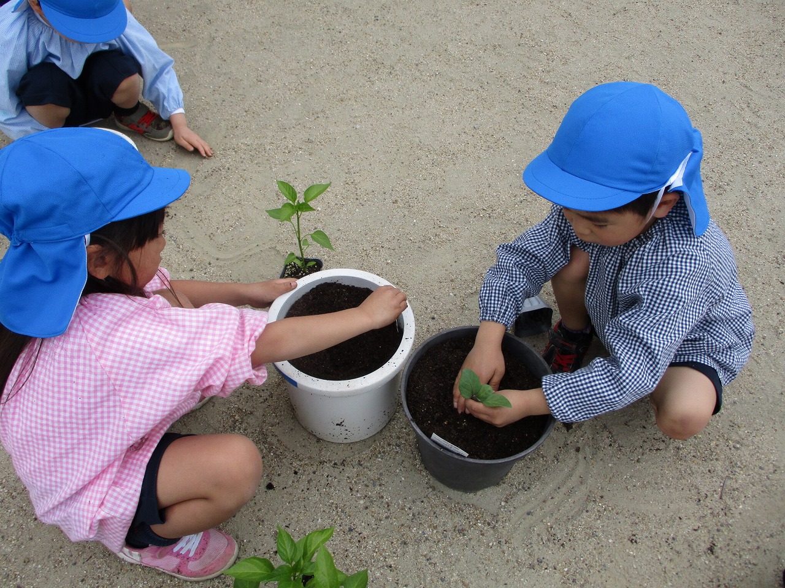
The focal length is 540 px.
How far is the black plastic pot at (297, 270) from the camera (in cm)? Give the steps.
Edge pixels: (279, 276), (322, 261)
Actual size ≈ 14.1 cm
Size in pixels = √((322 − 279)² + (276 − 261)²) = 46 px
Distance = focal length × actual size ÷ size in pixels = 540 × 14.1 ÷ 46 = 165.5 cm
